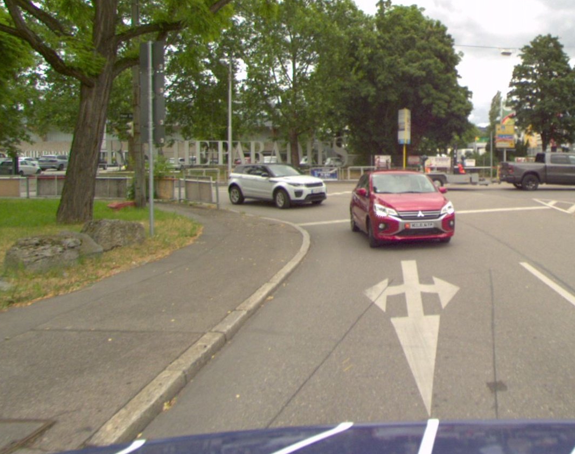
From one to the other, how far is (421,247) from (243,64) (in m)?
33.9

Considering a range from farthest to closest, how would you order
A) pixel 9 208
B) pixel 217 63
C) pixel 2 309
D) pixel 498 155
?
pixel 217 63 > pixel 498 155 > pixel 9 208 > pixel 2 309

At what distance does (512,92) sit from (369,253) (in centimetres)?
3371

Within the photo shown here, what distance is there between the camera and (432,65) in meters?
32.1

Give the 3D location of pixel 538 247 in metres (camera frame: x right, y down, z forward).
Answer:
(5.02, 0.49, 8.99)

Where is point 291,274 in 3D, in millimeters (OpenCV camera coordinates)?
(172, 725, 8072)

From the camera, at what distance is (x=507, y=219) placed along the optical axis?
13320mm

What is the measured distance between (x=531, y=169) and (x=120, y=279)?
19.6 m

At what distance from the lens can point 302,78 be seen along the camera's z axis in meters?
35.4

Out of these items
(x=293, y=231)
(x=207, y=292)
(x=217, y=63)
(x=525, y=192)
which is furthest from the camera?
(x=217, y=63)

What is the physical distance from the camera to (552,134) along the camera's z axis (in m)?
36.0

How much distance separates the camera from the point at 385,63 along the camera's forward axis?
33361 millimetres

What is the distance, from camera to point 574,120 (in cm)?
3301

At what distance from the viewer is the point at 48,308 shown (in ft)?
21.8

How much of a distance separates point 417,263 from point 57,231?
331 inches

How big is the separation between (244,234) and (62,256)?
5.28 m

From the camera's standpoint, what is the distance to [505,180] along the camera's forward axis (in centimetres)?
2214

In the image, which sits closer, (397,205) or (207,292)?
(207,292)

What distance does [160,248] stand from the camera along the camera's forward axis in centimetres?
1064

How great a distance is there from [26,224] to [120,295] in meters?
8.27

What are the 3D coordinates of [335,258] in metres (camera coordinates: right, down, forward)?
(0.96, 0.58, 9.23)

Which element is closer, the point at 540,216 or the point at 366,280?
the point at 366,280

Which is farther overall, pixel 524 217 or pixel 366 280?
pixel 524 217
